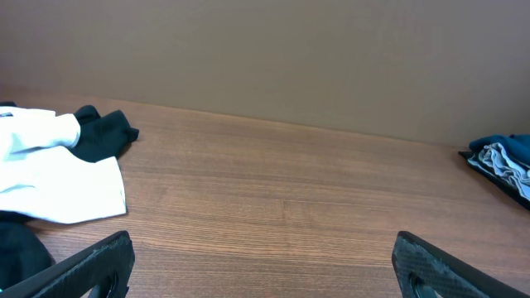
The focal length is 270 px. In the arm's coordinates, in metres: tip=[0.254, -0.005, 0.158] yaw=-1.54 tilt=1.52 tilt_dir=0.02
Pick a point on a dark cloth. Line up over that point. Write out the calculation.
Dark cloth: pixel (108, 132)
Spot straight below the gripper: below the image
Error right in the image ≈ -0.230 m
Error up in the image ≈ 0.325 m
Image right, in the arm's axes = (cos(yaw), sin(yaw)) = (cos(-1.54), sin(-1.54)) = (0.031, -1.000)
Image up, in the arm's axes = (-sin(yaw), cos(yaw)) = (1.000, 0.031)
Move = error right × image right + error up × image up = -0.230 × (0.031, -1.000) + 0.325 × (1.000, 0.031) = (0.318, 0.240) m
New position = tip + move = (0.254, -0.005) + (0.318, 0.240) = (0.572, 0.235) m
Distance to move = √(0.318² + 0.240²) = 0.398 m
Already lined up (within 0.02 m)? 0.398 ≥ 0.02, so no
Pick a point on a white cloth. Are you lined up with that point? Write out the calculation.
White cloth: pixel (63, 189)
Spot straight below the gripper: below the image
Error right in the image ≈ -0.214 m
Error up in the image ≈ 0.187 m
Image right, in the arm's axes = (cos(yaw), sin(yaw)) = (cos(-1.54), sin(-1.54)) = (0.031, -1.000)
Image up, in the arm's axes = (-sin(yaw), cos(yaw)) = (1.000, 0.031)
Move = error right × image right + error up × image up = -0.214 × (0.031, -1.000) + 0.187 × (1.000, 0.031) = (0.180, 0.220) m
New position = tip + move = (0.254, -0.005) + (0.180, 0.220) = (0.434, 0.215) m
Distance to move = √(0.180² + 0.220²) = 0.284 m
Lined up (within 0.02 m)? 0.284 ≥ 0.02, so no
